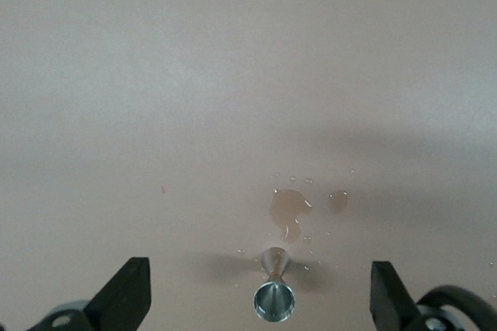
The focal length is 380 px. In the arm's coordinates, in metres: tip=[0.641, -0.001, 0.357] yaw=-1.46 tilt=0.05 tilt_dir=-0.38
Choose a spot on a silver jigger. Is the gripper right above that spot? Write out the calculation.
Silver jigger: pixel (274, 298)
Spot straight below the gripper: (271, 171)
Offset right in the picture ≈ 0.003 m
Offset up in the picture ≈ -0.140 m
Picture right, in the arm's axes = (cos(yaw), sin(yaw)) = (cos(-1.46), sin(-1.46)) = (0.111, -0.994)
Picture up, in the arm's axes = (-sin(yaw), cos(yaw)) = (0.994, 0.111)
Move = offset right × picture right + offset up × picture up = 0.003 × (0.111, -0.994) + (-0.140) × (0.994, 0.111) = (-0.139, -0.019) m
Goal = tip + move = (0.641, -0.001) + (-0.139, -0.019) = (0.502, -0.020) m
Distance to move = √((-0.139)² + (-0.019)²) = 0.140 m
Lined up (within 0.02 m)? 0.140 ≥ 0.02, so no
